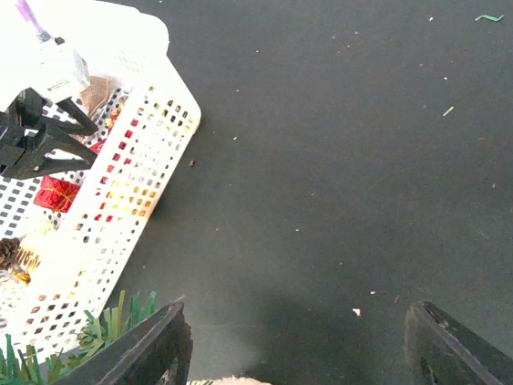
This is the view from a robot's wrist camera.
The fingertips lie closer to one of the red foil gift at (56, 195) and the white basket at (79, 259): the white basket.
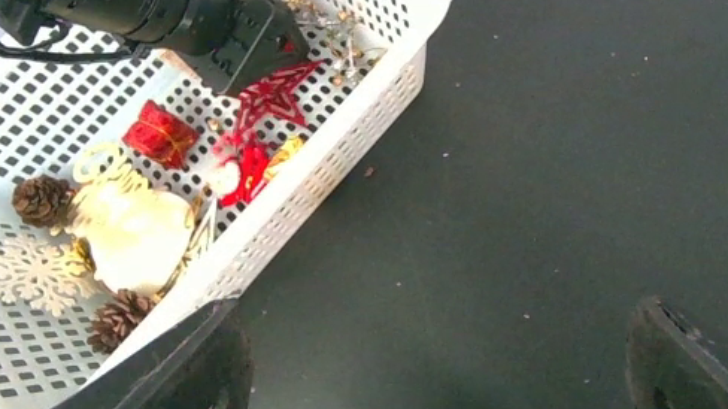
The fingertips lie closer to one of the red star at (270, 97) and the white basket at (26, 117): the red star.
